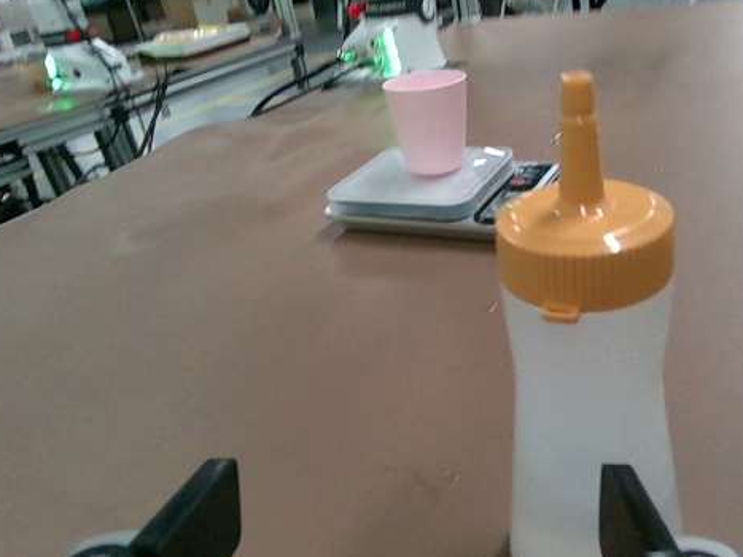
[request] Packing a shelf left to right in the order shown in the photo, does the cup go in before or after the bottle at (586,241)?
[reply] before
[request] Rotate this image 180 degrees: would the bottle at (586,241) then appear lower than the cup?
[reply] no
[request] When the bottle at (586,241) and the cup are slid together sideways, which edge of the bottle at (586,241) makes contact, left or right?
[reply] left
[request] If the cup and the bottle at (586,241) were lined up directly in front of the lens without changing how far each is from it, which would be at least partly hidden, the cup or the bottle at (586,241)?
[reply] the cup
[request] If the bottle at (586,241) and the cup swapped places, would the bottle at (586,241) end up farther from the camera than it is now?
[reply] yes
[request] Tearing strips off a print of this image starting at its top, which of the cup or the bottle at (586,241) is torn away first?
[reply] the cup
